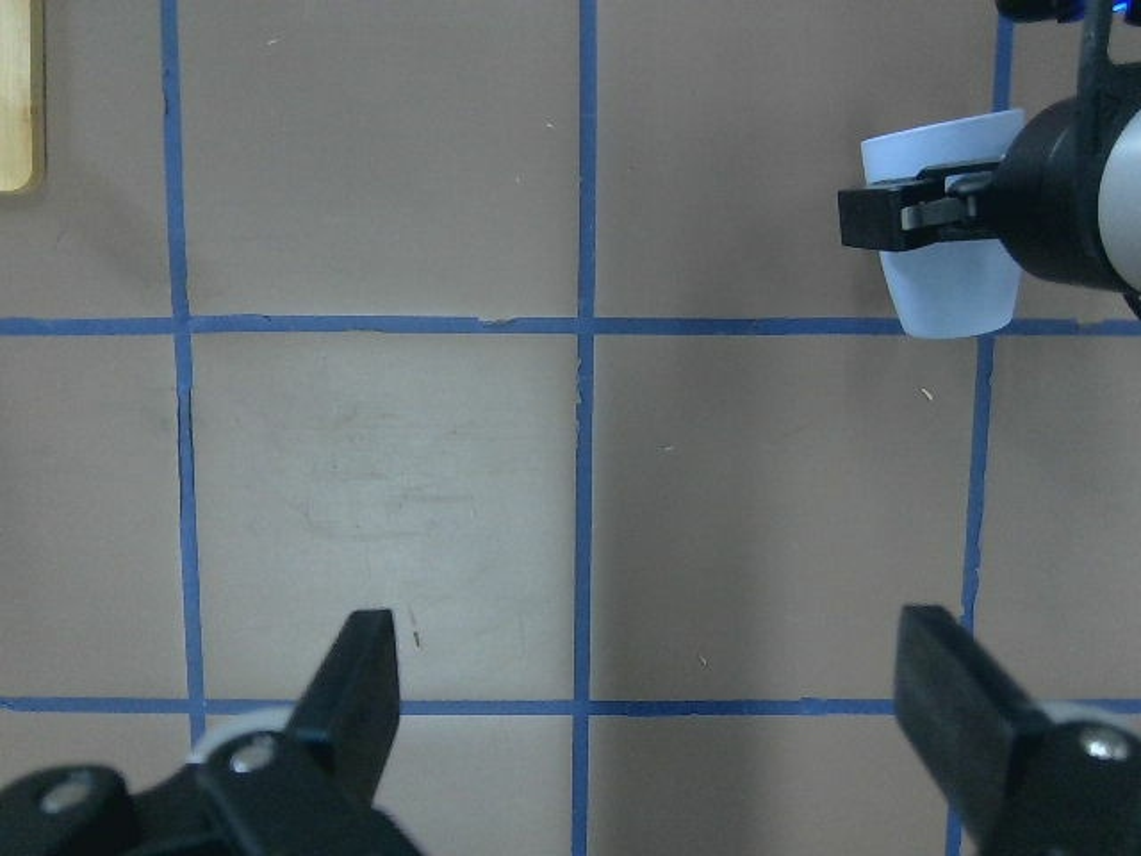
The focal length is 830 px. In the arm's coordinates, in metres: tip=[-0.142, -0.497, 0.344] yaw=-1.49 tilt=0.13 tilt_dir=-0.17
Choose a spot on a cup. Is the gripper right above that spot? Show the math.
Cup: at (952, 289)
Going straight down, the gripper lands at: (599, 444)
Offset right in the picture ≈ 0.174 m
Offset up in the picture ≈ 0.082 m
Picture right, in the arm's axes = (cos(yaw), sin(yaw)) = (cos(-1.49), sin(-1.49)) = (0.081, -0.997)
Picture up, in the arm's axes = (-sin(yaw), cos(yaw)) = (0.997, 0.081)
Move = offset right × picture right + offset up × picture up = 0.174 × (0.081, -0.997) + 0.082 × (0.997, 0.081) = (0.096, -0.167) m
Target = tip + move = (-0.142, -0.497) + (0.096, -0.167) = (-0.046, -0.664) m
Length of the move = √(0.096² + (-0.167)²) = 0.193 m
Lined up (within 0.02 m)? 0.193 ≥ 0.02, so no
